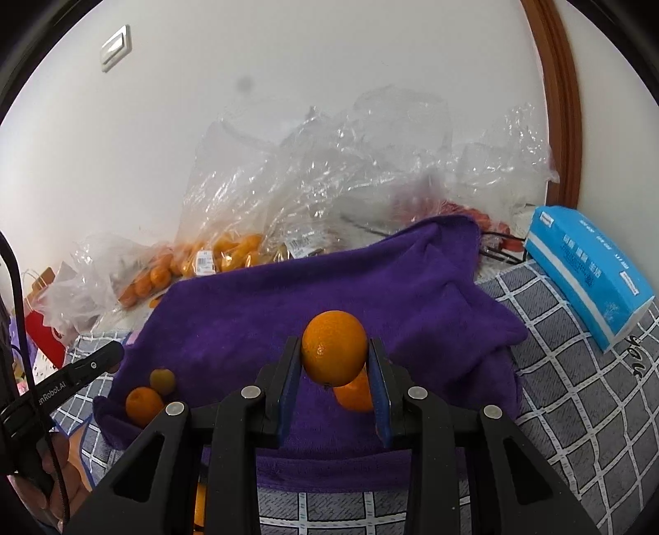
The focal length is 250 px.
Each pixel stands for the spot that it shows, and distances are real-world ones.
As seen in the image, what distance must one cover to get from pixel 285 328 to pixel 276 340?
15 mm

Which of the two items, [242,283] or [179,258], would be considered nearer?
[242,283]

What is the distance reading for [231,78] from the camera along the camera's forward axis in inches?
10.64

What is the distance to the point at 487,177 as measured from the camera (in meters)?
0.283

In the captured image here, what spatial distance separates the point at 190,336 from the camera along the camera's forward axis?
25.2 centimetres

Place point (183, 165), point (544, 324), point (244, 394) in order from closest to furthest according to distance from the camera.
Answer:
1. point (244, 394)
2. point (544, 324)
3. point (183, 165)

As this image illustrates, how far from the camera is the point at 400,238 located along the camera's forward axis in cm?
25.7

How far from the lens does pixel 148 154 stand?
32.6cm

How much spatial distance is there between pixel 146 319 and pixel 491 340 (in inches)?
16.63

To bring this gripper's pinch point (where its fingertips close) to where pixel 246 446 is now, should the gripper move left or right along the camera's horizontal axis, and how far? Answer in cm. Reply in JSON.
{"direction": "left", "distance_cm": 2.5}

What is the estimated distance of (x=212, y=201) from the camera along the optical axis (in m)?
0.326

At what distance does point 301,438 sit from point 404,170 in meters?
0.240

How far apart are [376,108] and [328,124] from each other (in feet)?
0.607

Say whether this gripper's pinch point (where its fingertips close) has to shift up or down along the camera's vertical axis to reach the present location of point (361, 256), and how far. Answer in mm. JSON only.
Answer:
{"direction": "up", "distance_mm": 61}

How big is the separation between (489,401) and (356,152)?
19.5cm

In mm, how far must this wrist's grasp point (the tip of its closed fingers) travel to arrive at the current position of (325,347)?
28

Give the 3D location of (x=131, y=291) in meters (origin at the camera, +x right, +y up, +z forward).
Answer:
(-0.355, -0.020, 0.340)

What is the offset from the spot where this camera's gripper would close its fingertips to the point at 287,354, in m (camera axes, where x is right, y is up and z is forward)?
(-0.020, 0.006, -0.029)

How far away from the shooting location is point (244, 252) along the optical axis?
1.092 ft

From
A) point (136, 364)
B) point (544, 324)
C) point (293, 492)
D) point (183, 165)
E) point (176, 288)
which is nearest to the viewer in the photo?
point (293, 492)

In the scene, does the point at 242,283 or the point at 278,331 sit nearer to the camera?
the point at 278,331

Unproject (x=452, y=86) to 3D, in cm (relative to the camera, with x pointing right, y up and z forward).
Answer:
(18.4, 30.1, 27.5)

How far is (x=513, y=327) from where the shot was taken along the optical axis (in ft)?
0.495

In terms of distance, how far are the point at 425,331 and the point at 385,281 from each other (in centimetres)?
7.4

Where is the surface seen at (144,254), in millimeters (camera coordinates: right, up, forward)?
(-314, 43, 332)

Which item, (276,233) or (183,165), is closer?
(276,233)

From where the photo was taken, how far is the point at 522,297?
0.634 ft
